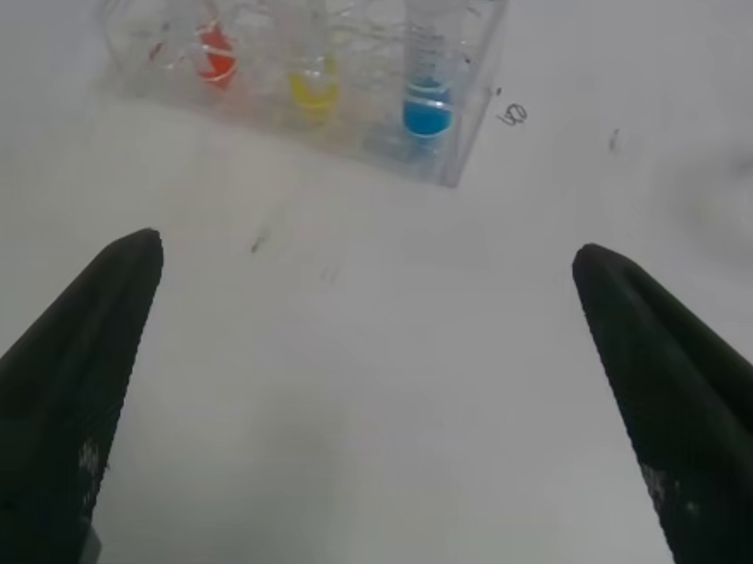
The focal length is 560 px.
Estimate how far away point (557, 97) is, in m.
0.366
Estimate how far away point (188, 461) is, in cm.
29.7
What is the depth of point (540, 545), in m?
0.261
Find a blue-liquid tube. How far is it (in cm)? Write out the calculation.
Pixel: (434, 38)
Endpoints: (405, 50), (462, 50)
Apparent span = 462 − 405 = 57 px
True span ≈ 2.9 cm
Depth = focal length × true span / apparent span = 560 × 2.9 / 57 = 28.5 cm
